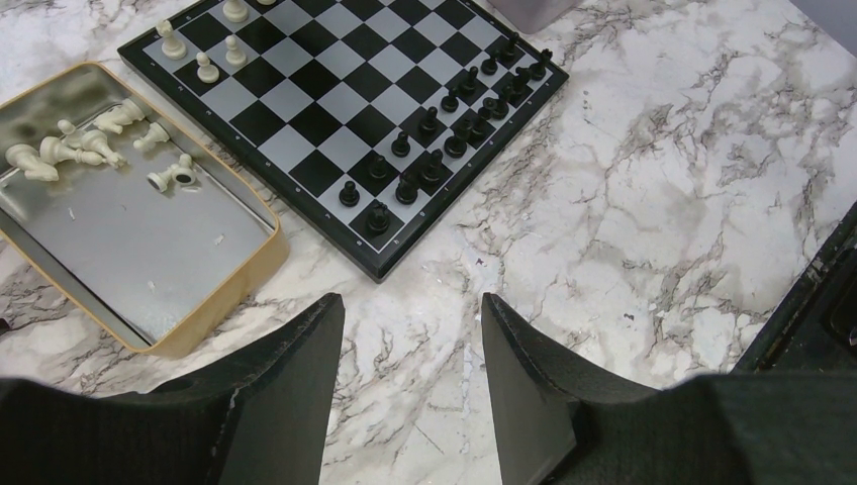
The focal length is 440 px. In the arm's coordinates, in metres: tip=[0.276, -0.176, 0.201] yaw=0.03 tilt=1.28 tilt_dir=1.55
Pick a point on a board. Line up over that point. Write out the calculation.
Board: at (358, 61)
Going straight down, the gripper lands at: (378, 372)
Error right in the picture ≈ -0.031 m
Error up in the picture ≈ 0.264 m
Picture right, in the arm's axes = (cos(yaw), sin(yaw)) = (cos(0.03), sin(0.03)) = (1.000, 0.030)
Picture up, in the arm's axes = (-sin(yaw), cos(yaw)) = (-0.030, 1.000)
Move = error right × picture right + error up × picture up = -0.031 × (1.000, 0.030) + 0.264 × (-0.030, 1.000) = (-0.039, 0.263) m
Goal = tip + move = (0.276, -0.176) + (-0.039, 0.263) = (0.237, 0.087) m
Distance to move = √((-0.039)² + 0.263²) = 0.266 m
Lined up to begin with (within 0.02 m)? 0.266 ≥ 0.02, so no
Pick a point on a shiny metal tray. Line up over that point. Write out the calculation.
Shiny metal tray: at (137, 248)
Going straight down, the gripper lands at: (378, 372)
Error right in the picture ≈ -0.178 m
Error up in the picture ≈ 0.082 m
Picture right, in the arm's axes = (cos(yaw), sin(yaw)) = (cos(0.03), sin(0.03)) = (1.000, 0.030)
Picture up, in the arm's axes = (-sin(yaw), cos(yaw)) = (-0.030, 1.000)
Move = error right × picture right + error up × picture up = -0.178 × (1.000, 0.030) + 0.082 × (-0.030, 1.000) = (-0.180, 0.077) m
Goal = tip + move = (0.276, -0.176) + (-0.180, 0.077) = (0.096, -0.099) m
Distance to move = √((-0.180)² + 0.077²) = 0.196 m
Lined up to begin with (within 0.02 m)? 0.196 ≥ 0.02, so no
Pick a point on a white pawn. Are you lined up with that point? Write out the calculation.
White pawn: at (206, 73)
Going straight down, the gripper lands at: (378, 372)
Error right in the picture ≈ -0.150 m
Error up in the picture ≈ 0.227 m
Picture right, in the arm's axes = (cos(yaw), sin(yaw)) = (cos(0.03), sin(0.03)) = (1.000, 0.030)
Picture up, in the arm's axes = (-sin(yaw), cos(yaw)) = (-0.030, 1.000)
Move = error right × picture right + error up × picture up = -0.150 × (1.000, 0.030) + 0.227 × (-0.030, 1.000) = (-0.157, 0.223) m
Goal = tip + move = (0.276, -0.176) + (-0.157, 0.223) = (0.119, 0.047) m
Distance to move = √((-0.157)² + 0.223²) = 0.273 m
Lined up (within 0.02 m)? 0.273 ≥ 0.02, so no
